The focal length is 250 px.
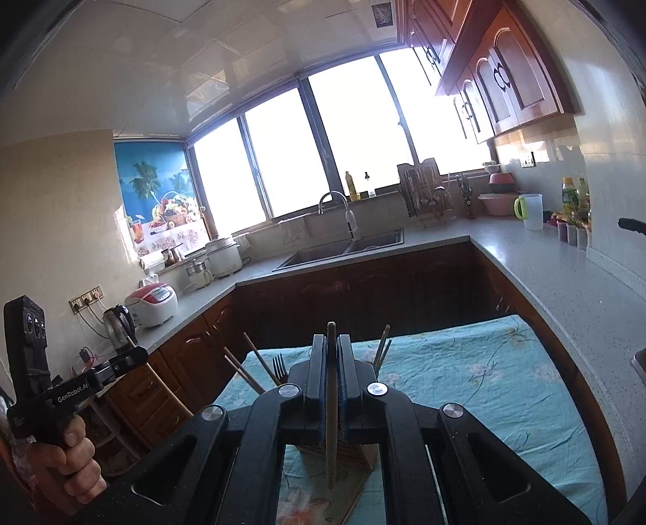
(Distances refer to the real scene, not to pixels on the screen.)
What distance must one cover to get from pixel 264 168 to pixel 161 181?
96.6 centimetres

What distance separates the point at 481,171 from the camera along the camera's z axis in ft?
4.667

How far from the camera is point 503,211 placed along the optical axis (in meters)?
1.176

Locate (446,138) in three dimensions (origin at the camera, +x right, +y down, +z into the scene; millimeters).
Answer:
(888, -1039, 1502)

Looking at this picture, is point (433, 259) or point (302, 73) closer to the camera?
point (433, 259)

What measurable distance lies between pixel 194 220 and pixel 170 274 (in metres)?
0.727

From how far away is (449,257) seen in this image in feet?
3.703

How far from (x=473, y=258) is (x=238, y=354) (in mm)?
1458

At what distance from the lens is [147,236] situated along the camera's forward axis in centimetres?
157.4

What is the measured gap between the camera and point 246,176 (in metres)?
2.051

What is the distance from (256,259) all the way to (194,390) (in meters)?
1.257

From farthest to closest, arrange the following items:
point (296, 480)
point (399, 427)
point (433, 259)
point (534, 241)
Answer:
point (433, 259) > point (534, 241) > point (296, 480) > point (399, 427)

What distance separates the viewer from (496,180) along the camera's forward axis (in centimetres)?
119.9

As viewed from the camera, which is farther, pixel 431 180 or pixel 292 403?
pixel 431 180

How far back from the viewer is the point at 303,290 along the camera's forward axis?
143.0 cm

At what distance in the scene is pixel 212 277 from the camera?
1.767 meters

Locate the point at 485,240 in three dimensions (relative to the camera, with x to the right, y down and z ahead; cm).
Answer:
(68.4, -15.8, 91.7)
